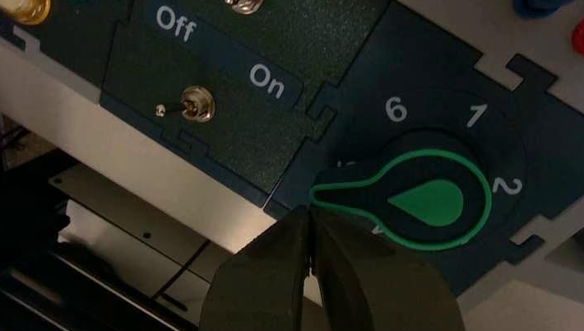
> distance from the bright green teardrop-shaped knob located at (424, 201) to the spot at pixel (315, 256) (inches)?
~1.7 inches.
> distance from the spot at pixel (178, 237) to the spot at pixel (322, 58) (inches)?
~15.8 inches.
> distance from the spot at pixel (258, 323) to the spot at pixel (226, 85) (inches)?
~4.2 inches.
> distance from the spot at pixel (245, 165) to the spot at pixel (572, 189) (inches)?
~5.2 inches.
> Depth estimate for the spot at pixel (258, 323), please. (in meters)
~0.070 meters.
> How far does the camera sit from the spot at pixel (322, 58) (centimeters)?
~13.6 centimeters.
